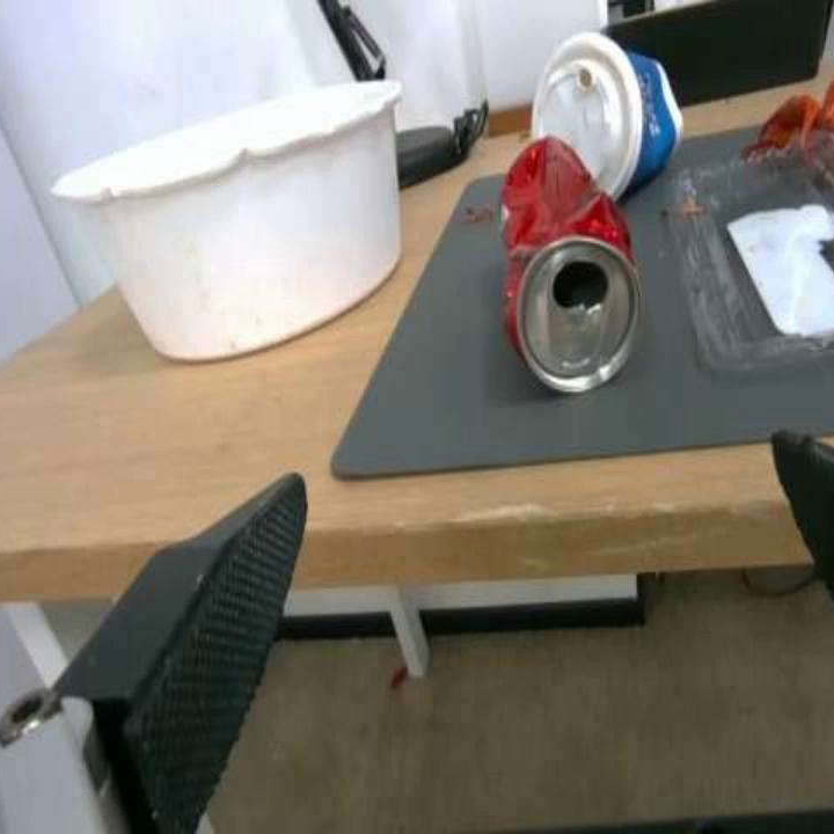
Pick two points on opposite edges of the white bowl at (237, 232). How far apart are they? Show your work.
Real span ≈ 18.7 cm
Edges: (114, 275), (396, 178)
Span in the image = √((396 − 114)² + (275 − 178)²) = 298 px
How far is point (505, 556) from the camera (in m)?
0.22
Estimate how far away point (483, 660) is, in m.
1.12
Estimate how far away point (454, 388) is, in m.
0.28
